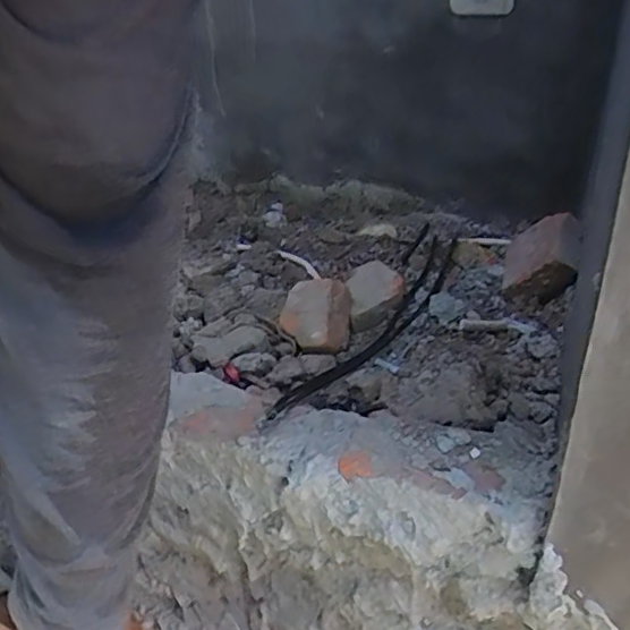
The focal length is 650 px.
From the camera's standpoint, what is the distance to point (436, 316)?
0.825 m

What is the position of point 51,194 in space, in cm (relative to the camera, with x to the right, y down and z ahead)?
(-11.9, -5.5, 29.5)

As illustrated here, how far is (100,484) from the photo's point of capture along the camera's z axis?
0.364m

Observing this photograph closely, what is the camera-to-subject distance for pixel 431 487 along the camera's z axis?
0.523 metres

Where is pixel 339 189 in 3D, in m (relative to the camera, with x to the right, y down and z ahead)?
(0.040, -0.206, 1.070)

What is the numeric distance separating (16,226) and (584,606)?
0.474 meters

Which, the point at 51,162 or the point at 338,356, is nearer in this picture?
the point at 51,162

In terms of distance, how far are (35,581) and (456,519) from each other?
0.308m

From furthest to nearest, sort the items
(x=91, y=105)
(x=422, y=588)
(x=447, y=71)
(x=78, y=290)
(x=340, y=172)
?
1. (x=340, y=172)
2. (x=447, y=71)
3. (x=422, y=588)
4. (x=78, y=290)
5. (x=91, y=105)

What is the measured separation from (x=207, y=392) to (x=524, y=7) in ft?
2.151

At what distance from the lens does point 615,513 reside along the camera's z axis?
0.443 metres

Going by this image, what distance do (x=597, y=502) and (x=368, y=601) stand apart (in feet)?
0.823

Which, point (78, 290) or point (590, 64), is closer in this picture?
point (78, 290)

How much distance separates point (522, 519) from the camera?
495mm

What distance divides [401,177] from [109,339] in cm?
70.3

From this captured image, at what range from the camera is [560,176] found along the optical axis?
3.029 ft

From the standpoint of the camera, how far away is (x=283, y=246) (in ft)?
3.374

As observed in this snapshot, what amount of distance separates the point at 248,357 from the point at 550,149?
52.7 centimetres

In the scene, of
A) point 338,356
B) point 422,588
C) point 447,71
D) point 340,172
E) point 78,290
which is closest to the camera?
point 78,290

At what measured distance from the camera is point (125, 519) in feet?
1.274

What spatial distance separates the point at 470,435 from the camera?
0.562 meters

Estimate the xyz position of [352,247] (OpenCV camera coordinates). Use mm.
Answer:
(59, -104, 1004)

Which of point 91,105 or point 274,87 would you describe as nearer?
point 91,105
